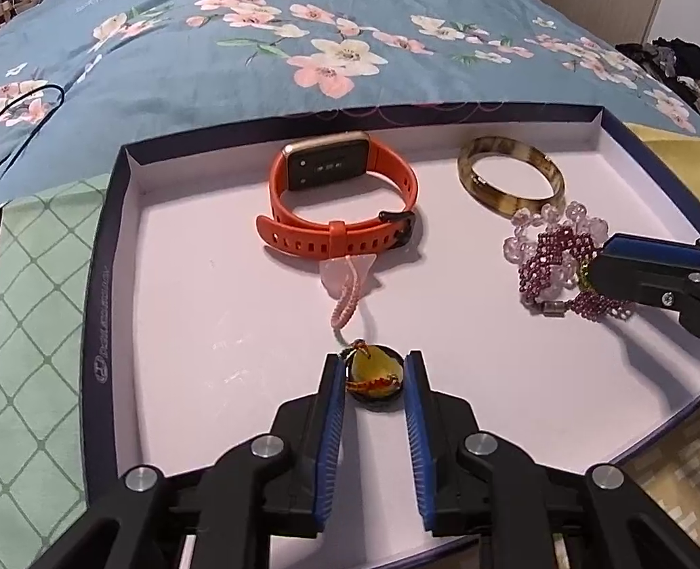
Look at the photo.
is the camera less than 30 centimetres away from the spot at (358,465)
Yes

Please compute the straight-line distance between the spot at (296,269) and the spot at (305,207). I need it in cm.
Around 3.6 centimetres.

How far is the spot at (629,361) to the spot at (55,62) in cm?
About 88.6 centimetres, straight-line.

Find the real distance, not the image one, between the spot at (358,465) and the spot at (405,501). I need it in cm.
1.9 centimetres or so.

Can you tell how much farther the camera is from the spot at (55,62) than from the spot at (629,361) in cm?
by 39.2 centimetres

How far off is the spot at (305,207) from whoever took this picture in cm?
Estimated at 19.0 centimetres.

